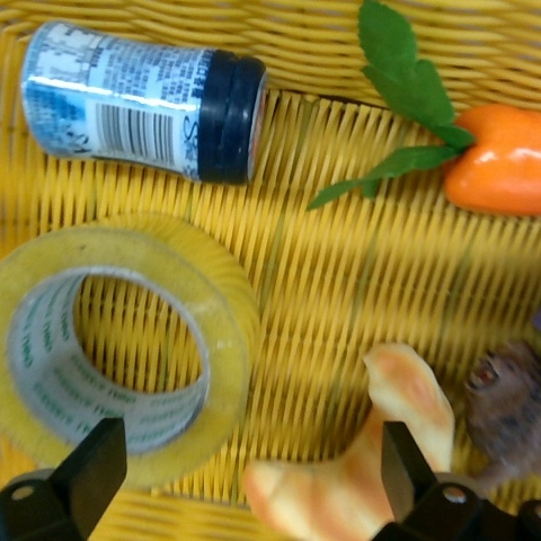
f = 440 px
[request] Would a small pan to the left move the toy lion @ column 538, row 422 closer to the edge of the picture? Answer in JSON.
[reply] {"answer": "yes"}
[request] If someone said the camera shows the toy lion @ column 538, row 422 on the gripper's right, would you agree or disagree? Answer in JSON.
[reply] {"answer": "agree"}
